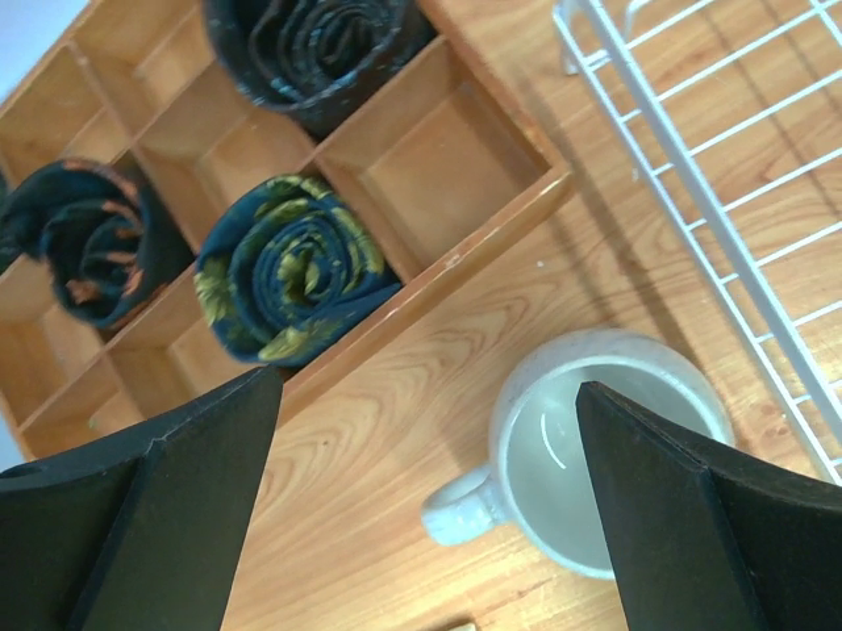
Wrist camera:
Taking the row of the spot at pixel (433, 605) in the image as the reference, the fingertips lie above it.
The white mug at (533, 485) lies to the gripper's right.
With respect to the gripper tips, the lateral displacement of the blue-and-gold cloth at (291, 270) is 2.9 inches left.
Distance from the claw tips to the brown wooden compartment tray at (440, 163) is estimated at 6.7 inches.
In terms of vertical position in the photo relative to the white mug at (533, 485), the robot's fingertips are further up.
